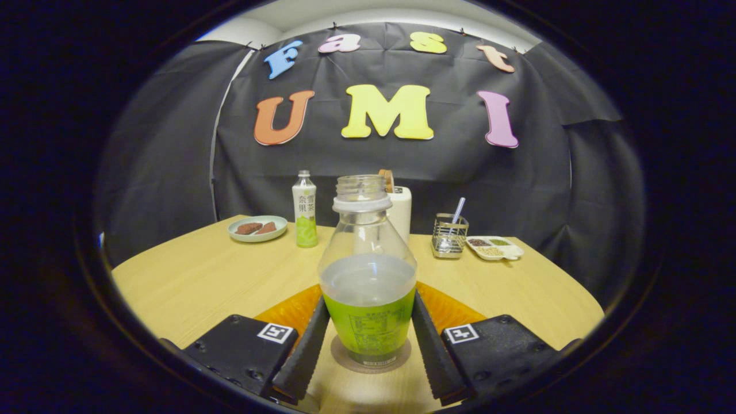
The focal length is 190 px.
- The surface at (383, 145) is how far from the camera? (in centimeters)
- Depth: 61.7 cm.
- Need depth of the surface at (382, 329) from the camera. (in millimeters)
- About 97 mm.
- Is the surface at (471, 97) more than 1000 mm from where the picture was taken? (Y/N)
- N
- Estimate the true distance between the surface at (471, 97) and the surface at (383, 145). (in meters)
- Roughly 0.458 m in a straight line.
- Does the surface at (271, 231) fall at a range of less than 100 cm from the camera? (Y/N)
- Y
